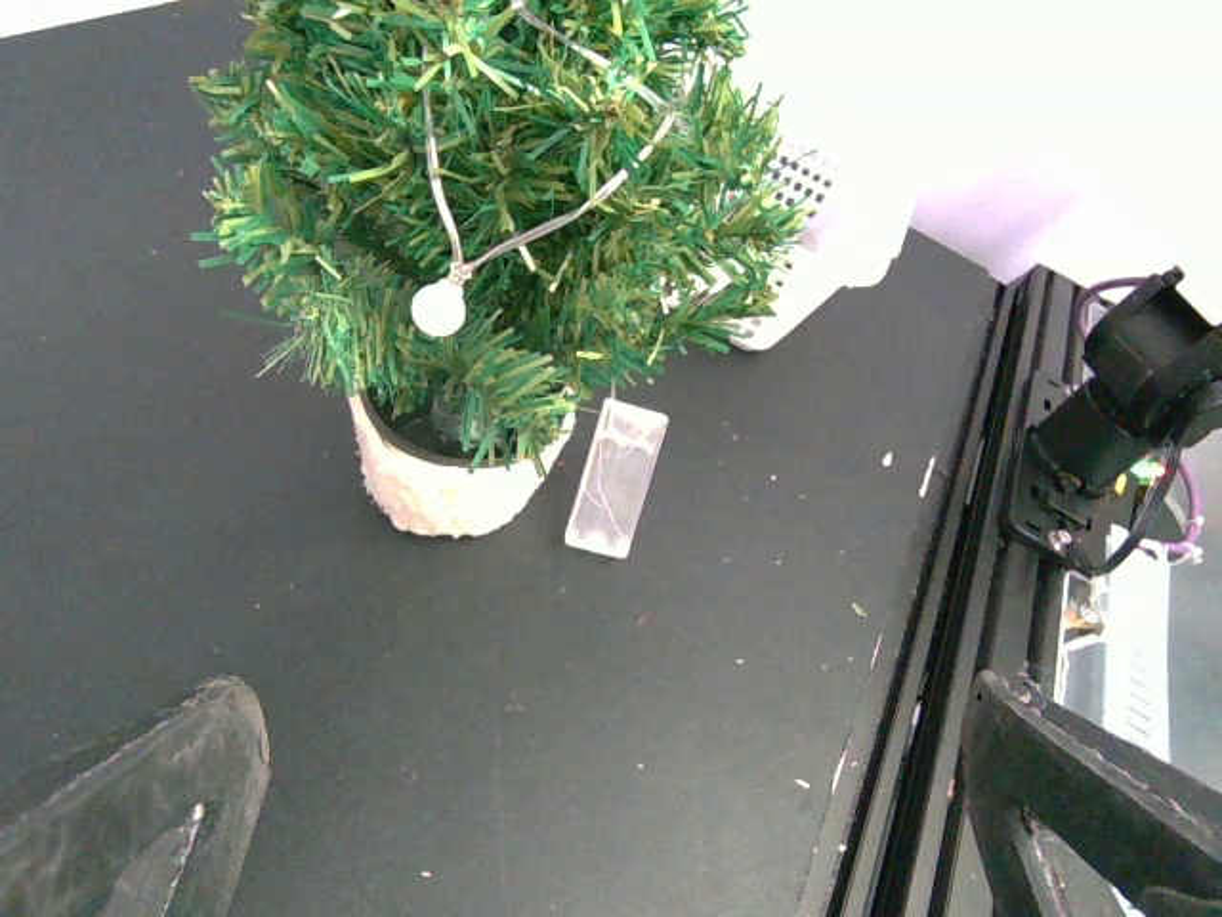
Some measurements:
If the photo is cropped starting at the upper edge, would the pale tag near 615,480 be removed before the white bauble?
[A] yes
[B] no

[B] no

Sorting the white bauble and the pale tag near 615,480 by pixel row counted from the top, largest first, which ends up first in the list: the pale tag near 615,480 or the white bauble?
[A] the pale tag
[B] the white bauble

[A] the pale tag

